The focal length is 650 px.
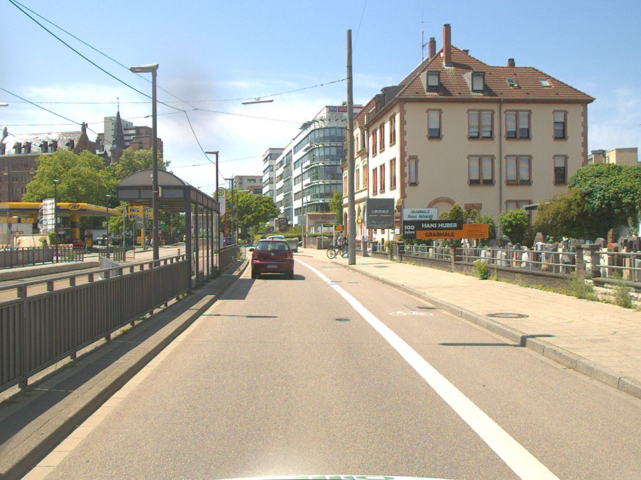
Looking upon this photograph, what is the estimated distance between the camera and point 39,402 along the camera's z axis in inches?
225

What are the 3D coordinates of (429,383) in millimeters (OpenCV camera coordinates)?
(1187, 1501, 7101)

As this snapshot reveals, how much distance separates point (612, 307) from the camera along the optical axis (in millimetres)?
12888

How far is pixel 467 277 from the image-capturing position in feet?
73.3

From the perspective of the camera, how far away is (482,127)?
164 ft

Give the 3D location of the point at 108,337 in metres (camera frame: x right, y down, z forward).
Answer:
(-2.87, 1.26, 8.74)

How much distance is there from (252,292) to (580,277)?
8.90m

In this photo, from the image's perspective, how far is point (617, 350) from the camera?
850 centimetres

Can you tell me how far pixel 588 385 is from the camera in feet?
23.2

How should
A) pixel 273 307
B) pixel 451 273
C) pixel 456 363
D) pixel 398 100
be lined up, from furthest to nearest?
pixel 398 100 → pixel 451 273 → pixel 273 307 → pixel 456 363

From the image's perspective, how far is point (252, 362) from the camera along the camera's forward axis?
8.08 m

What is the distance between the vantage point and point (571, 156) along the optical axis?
166 ft

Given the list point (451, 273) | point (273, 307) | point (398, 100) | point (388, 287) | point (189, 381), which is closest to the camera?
point (189, 381)

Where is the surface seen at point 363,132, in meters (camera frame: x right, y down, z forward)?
(4.16, -10.07, 63.33)

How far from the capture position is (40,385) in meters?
6.34

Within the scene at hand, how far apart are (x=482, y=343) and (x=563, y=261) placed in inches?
411

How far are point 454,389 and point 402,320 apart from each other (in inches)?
225

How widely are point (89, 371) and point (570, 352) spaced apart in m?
6.09

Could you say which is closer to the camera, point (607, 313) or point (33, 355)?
point (33, 355)

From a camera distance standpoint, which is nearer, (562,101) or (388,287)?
(388,287)

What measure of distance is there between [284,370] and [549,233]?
110 feet

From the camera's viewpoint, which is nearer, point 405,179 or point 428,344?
point 428,344

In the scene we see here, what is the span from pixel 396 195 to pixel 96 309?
4305cm
